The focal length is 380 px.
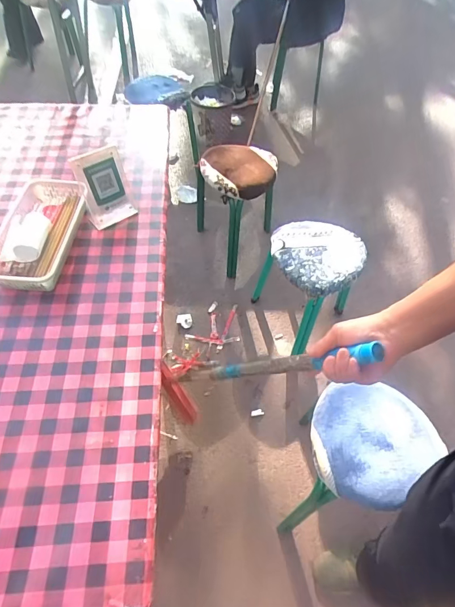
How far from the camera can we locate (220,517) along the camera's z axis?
1142mm

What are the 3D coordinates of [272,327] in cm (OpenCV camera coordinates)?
(18.0, 9.5, 154.5)

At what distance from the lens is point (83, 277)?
765 millimetres

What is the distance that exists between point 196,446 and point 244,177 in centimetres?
95.3

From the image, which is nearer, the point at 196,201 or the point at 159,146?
the point at 159,146

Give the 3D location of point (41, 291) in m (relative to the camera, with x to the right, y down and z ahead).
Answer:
(-0.356, -0.023, 0.732)

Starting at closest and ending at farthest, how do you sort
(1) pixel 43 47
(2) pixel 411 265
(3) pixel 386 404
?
(3) pixel 386 404, (2) pixel 411 265, (1) pixel 43 47

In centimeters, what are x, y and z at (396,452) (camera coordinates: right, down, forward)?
(37.4, 33.0, 84.8)

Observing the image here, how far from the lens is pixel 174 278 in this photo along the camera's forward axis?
162.1cm

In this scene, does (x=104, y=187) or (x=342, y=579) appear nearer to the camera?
(x=104, y=187)

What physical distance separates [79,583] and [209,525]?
713mm

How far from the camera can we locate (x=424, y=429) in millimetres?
887

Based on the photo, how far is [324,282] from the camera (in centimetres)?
113.4

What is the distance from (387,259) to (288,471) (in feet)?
3.652

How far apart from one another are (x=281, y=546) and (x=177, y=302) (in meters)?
0.916

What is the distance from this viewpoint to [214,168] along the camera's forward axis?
1.409 m

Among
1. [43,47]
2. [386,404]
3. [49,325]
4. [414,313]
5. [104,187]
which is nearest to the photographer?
[414,313]

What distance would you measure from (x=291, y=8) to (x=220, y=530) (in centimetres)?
246.5

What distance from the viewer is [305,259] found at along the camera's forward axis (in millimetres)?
1176

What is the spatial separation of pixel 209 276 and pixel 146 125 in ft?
2.444

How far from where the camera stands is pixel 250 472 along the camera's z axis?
48.07 inches

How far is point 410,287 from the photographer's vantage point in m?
1.766

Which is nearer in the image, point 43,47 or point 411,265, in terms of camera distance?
point 411,265
